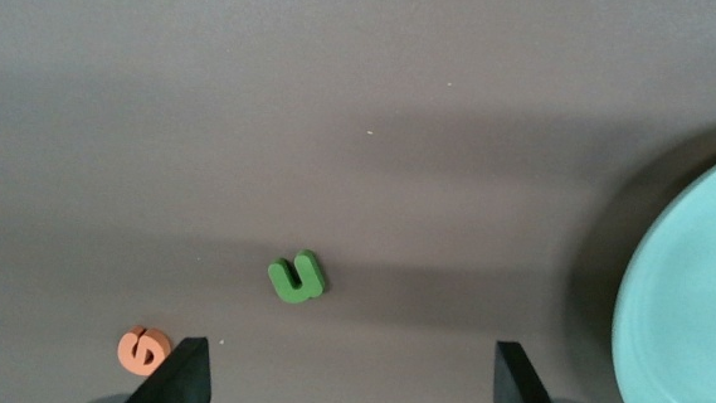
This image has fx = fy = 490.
How far must the fingertips go to be at the blue plate at (700, 336)?
=> 0.197 m.
